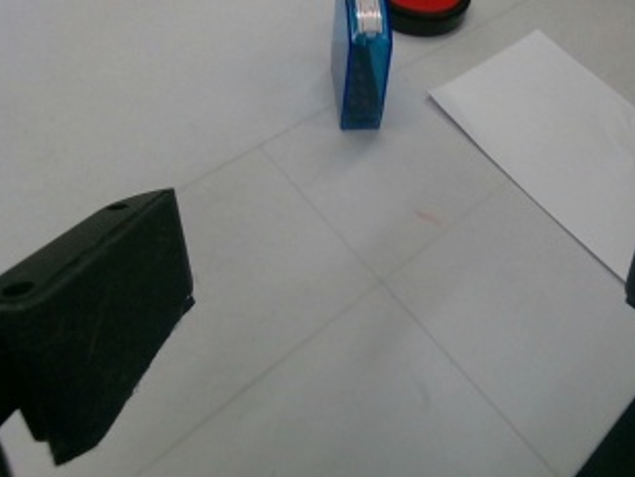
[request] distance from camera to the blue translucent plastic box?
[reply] 18.7cm
